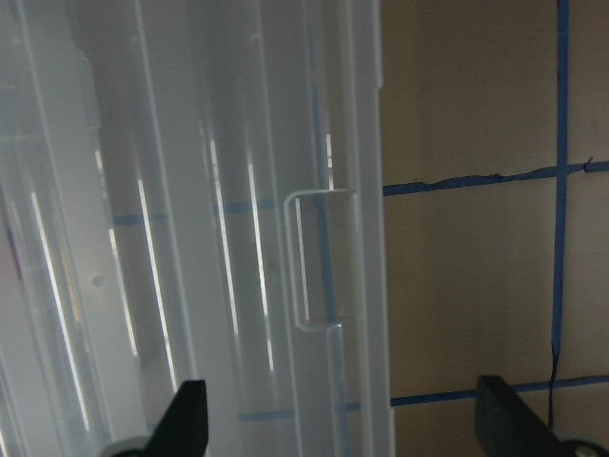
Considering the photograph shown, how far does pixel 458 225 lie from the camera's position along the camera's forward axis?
1.442 ft

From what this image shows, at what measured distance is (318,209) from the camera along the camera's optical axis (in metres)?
0.435

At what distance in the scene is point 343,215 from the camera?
437 mm

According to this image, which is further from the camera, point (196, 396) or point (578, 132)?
point (578, 132)

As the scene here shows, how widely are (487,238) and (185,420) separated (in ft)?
1.275

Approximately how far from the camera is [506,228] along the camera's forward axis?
44.0cm

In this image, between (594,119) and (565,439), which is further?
(565,439)

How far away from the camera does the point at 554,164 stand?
0.425 meters

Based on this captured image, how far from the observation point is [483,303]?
460mm

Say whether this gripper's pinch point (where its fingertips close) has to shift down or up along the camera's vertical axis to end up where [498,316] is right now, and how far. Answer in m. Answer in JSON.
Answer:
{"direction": "down", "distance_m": 0.036}

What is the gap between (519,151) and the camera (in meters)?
0.422

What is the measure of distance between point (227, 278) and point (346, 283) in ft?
0.402

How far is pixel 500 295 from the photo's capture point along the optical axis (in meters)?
0.458

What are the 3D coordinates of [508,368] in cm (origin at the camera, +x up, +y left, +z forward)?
(-15.6, -21.6, 47.9)

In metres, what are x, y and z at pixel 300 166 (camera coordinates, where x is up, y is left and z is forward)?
(0.057, 0.010, 0.425)

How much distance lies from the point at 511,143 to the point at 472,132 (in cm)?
4.0

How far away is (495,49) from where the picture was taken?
40.0 centimetres

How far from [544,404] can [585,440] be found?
7.3cm

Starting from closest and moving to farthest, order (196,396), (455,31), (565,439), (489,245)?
(196,396) < (455,31) < (489,245) < (565,439)

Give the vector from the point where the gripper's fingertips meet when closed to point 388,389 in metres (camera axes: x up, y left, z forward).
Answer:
(-0.121, -0.076, 0.324)

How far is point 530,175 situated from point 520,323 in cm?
15.7

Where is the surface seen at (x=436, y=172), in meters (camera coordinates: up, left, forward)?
(0.051, -0.122, 0.427)

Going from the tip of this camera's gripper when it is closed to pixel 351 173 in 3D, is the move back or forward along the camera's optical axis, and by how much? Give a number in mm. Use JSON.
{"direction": "forward", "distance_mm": 267}

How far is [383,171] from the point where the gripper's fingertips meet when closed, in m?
0.296

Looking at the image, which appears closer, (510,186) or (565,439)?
(510,186)

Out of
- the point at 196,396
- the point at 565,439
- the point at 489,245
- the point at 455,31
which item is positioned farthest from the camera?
the point at 565,439

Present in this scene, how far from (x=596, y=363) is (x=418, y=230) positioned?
0.832 ft
